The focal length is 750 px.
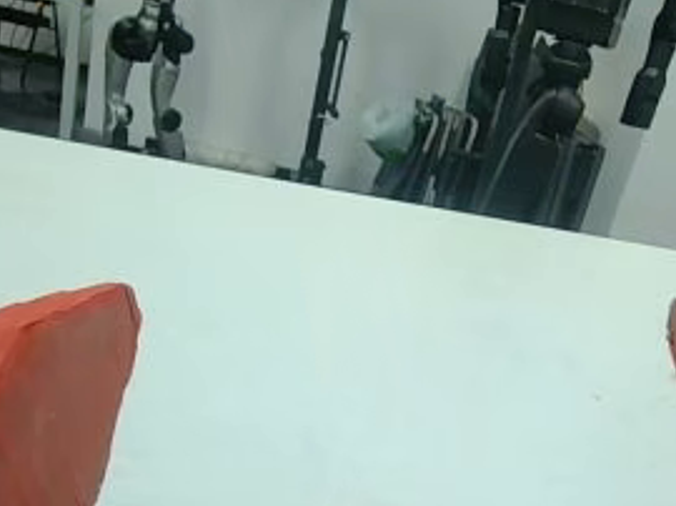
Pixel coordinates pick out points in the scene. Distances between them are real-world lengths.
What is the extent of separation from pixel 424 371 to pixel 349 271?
0.135 meters

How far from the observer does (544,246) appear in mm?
657

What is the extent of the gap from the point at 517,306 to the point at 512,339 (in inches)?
2.62

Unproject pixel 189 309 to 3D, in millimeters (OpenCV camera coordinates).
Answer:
(-69, 27, 359)

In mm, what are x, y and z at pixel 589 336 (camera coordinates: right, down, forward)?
(152, 49, 443)

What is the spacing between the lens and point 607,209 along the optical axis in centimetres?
283.5

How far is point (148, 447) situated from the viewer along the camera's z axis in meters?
0.242

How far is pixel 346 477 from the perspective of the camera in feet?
0.803

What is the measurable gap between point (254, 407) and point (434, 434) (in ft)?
0.231

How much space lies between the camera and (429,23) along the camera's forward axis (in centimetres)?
282.8

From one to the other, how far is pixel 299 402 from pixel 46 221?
21.7 cm

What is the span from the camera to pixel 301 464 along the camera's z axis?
0.812ft

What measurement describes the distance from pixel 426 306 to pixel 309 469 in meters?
0.204

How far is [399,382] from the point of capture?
0.328 metres

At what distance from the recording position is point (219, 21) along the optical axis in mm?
2808

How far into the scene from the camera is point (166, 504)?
0.215 meters

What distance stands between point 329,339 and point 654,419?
16.2cm

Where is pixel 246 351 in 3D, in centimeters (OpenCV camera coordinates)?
(-3.9, 4.2, 32.5)
